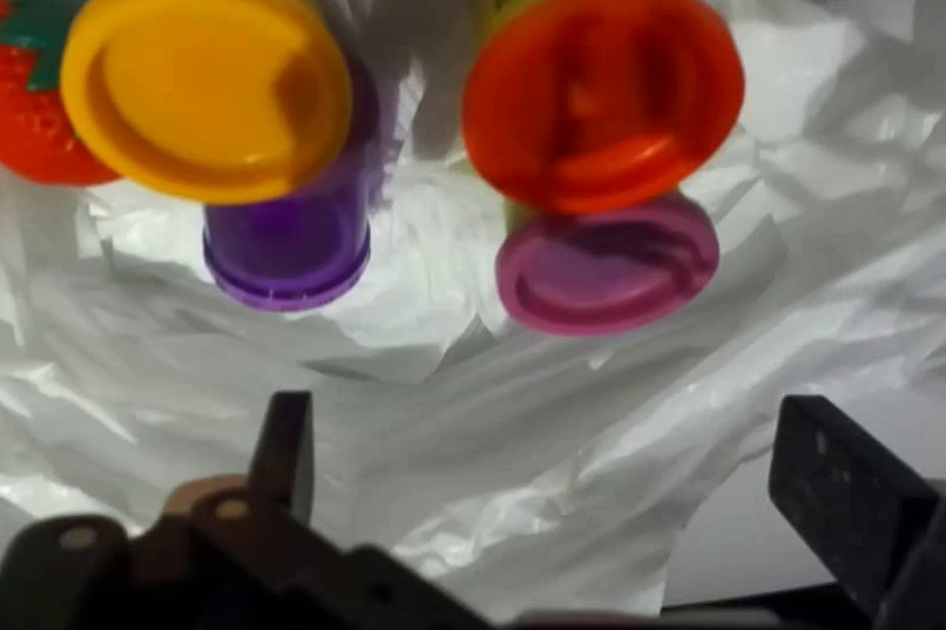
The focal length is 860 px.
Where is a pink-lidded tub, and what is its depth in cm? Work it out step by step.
Position in the image: (608, 270)
Edge pixels: (498, 287), (718, 250)
Size in pixels = sqrt((718 - 498)^2 + (287 - 250)^2) = 223 px
Actual size ≈ 5.1 cm
Depth = focal length * actual size / size in pixels = 860 * 5.1 / 223 = 19.7 cm
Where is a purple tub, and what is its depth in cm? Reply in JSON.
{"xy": [286, 243], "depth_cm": 21.7}
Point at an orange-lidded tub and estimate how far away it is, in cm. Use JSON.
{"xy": [204, 65], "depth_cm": 15.1}
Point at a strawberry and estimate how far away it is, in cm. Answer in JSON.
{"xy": [22, 94], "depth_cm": 17.6}
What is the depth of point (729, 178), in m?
0.243
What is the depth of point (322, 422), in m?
0.314
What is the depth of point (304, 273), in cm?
22.5
